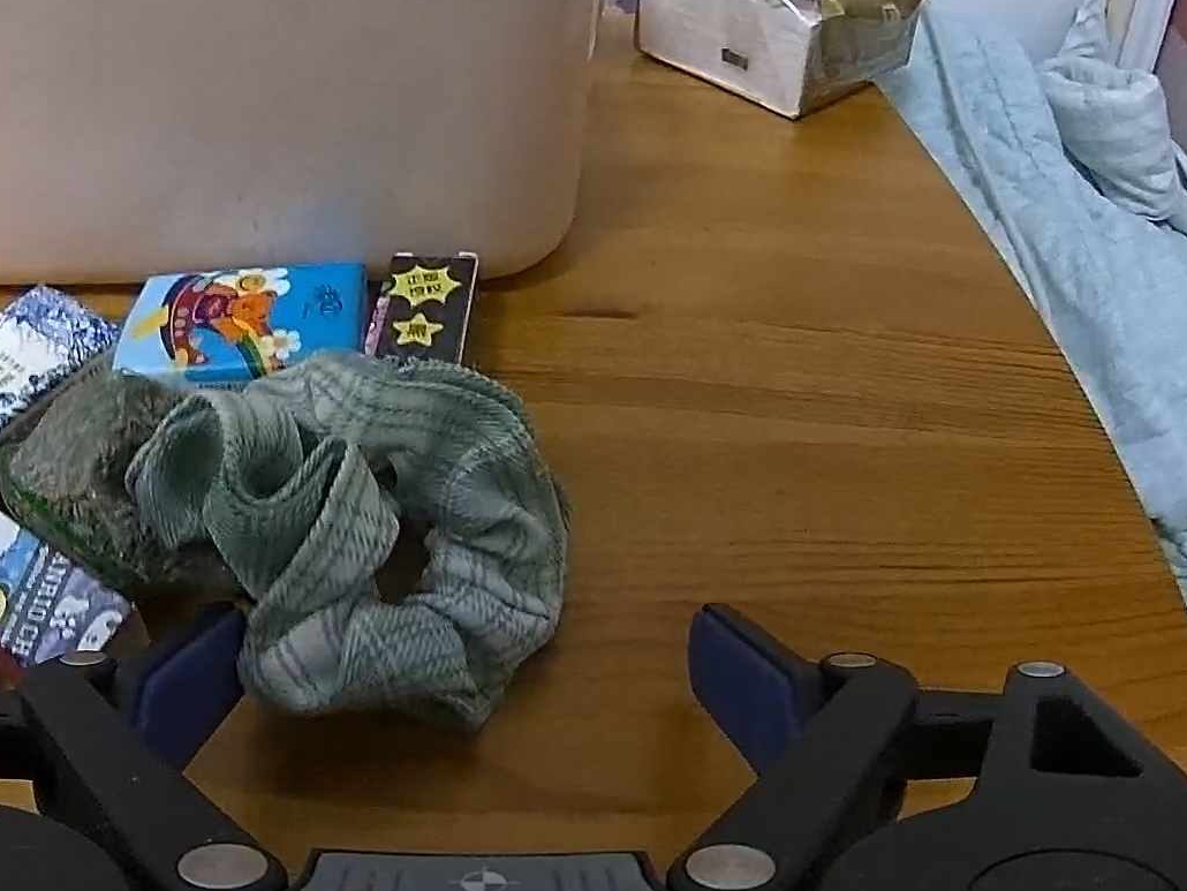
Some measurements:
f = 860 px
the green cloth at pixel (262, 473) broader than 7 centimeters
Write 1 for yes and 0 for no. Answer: 1
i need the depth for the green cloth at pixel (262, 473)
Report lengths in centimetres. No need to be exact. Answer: 15
